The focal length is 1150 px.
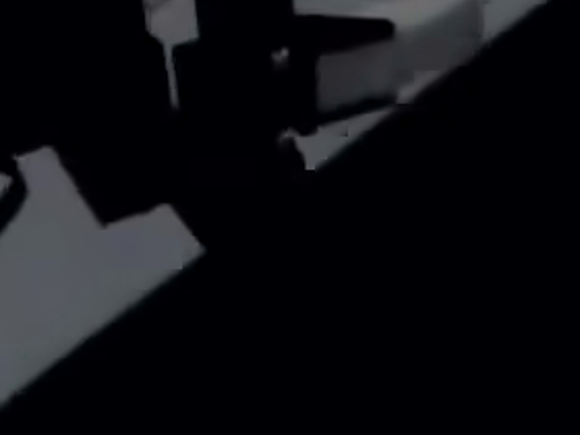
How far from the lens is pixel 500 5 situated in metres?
0.512

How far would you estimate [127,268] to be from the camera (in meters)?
0.502

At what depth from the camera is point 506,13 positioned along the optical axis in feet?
1.661

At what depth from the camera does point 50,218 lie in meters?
0.562

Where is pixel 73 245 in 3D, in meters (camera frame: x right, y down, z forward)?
(-0.102, 0.013, 0.537)

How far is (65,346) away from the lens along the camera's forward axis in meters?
0.486

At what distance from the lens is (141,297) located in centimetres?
46.4

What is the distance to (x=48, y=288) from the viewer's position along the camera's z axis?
52.2cm

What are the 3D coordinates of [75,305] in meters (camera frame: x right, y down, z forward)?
(-0.095, 0.039, 0.503)

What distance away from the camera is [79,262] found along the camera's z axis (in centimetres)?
52.4

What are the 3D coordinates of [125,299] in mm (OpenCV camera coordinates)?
(-71, 35, 488)

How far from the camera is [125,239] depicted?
0.518 metres
